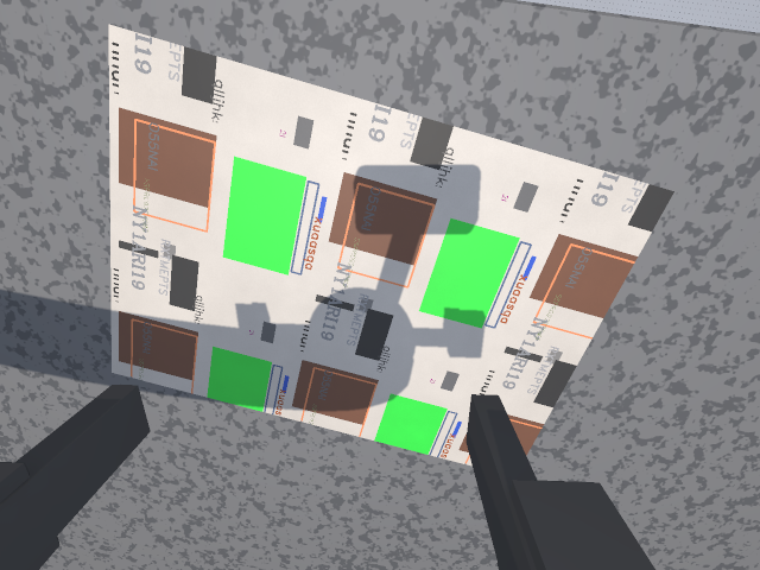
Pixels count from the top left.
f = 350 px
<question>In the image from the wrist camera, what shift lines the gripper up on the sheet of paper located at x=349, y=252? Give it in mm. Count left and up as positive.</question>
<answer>[-3, 27]</answer>
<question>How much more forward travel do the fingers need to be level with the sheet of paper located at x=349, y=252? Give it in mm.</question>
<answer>104</answer>
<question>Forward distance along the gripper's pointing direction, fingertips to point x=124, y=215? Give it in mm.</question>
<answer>108</answer>
